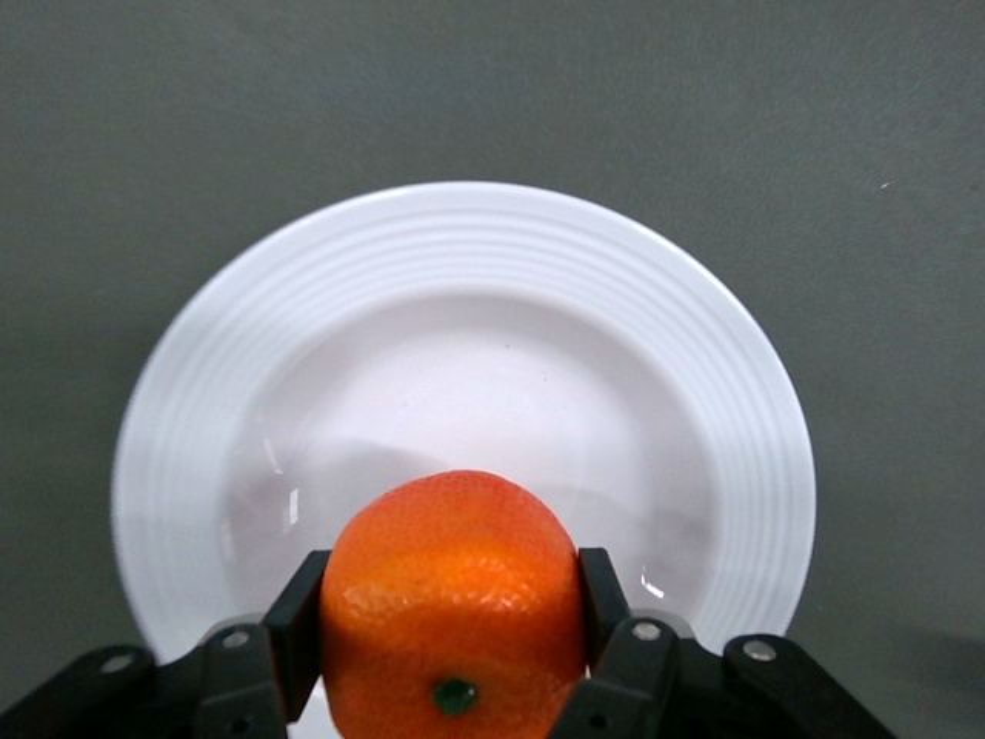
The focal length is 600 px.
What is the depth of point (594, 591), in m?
0.132
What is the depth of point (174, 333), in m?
0.173
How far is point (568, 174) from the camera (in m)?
0.199
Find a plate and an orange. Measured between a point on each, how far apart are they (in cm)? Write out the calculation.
Plate: pixel (514, 331), depth ≈ 19.6 cm
Orange: pixel (453, 630), depth ≈ 12.0 cm
Offset across the image ≈ 6.8 cm
Depth offset = 19.6 − 12.0 = 7.6 cm
Straight-line distance = √(offset across the image² + depth offset²) = √(6.8² + 7.6²) = 10.2 cm
